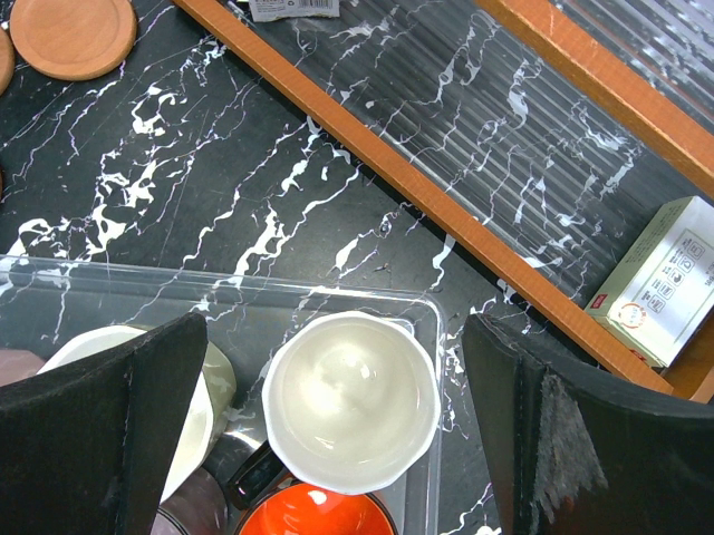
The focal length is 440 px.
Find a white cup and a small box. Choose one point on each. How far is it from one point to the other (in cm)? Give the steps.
White cup: pixel (318, 383), depth ≈ 22.3 cm
Small box: pixel (653, 301), depth ≈ 29.7 cm
Gap across the image ≈ 22.5 cm
Depth gap = 29.7 - 22.3 = 7.4 cm
Total distance = √(gap across the image² + depth gap²) = √(22.5² + 7.4²) = 23.7 cm
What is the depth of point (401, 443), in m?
0.213
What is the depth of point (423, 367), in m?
0.212
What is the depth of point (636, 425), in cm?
6.2
